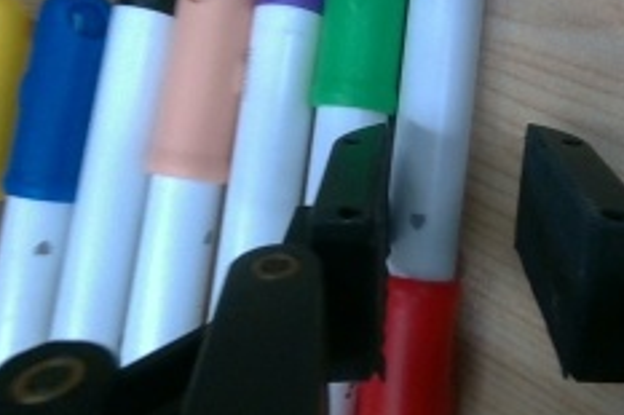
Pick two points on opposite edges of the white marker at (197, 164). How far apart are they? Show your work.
Real size ~ 1.6 cm
Opposite edges: (151, 157), (228, 170)
Size in the image = sqrt((228 - 151)**2 + (170 - 157)**2) = 78 px
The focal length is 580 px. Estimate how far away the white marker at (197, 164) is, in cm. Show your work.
Depth = focal length * real size / size in the image = 580 * 1.6 / 78 = 11.9 cm
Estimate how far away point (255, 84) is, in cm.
11.7
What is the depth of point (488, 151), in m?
0.121
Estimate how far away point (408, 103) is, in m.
0.112
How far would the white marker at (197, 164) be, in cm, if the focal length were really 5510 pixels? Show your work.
Depth = focal length * real size / size in the image = 5510 * 1.6 / 78 = 113.0 cm
